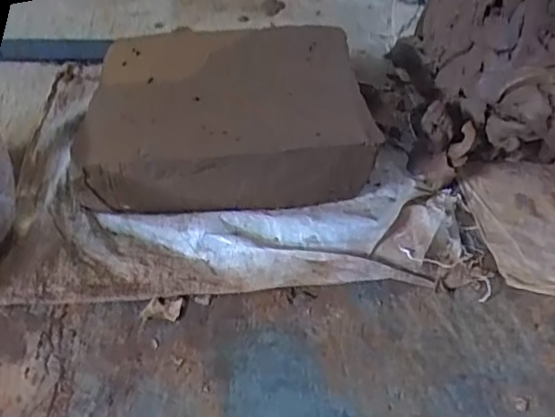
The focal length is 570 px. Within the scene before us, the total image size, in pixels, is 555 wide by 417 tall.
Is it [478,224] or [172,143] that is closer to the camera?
[172,143]

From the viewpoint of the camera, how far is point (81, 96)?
0.815m

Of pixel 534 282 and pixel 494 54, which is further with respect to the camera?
pixel 494 54

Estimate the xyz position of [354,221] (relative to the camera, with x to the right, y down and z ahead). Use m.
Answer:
(0.087, 0.015, 0.643)

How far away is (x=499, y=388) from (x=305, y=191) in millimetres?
287

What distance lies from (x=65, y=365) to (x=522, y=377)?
434 millimetres

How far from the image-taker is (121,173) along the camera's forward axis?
60.0 centimetres

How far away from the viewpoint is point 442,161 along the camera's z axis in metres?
0.700

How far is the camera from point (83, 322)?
558mm

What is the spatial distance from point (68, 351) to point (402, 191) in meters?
0.422

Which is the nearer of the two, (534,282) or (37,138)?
(534,282)

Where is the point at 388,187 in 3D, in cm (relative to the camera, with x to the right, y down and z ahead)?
(14.0, -2.7, 71.3)

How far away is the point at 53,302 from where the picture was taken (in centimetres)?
56.4

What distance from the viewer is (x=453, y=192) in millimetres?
703

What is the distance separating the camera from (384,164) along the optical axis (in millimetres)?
740

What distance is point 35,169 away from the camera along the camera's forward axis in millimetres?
694

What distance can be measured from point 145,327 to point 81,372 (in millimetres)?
71

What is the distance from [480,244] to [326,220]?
7.22 inches

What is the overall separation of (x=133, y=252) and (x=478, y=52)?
0.500 m

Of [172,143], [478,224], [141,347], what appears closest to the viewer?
[141,347]

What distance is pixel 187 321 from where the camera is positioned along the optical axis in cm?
57.2

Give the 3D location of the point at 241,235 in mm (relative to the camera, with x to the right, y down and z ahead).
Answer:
(-40, 29, 623)

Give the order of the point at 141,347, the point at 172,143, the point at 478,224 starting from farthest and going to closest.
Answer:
the point at 478,224 → the point at 172,143 → the point at 141,347
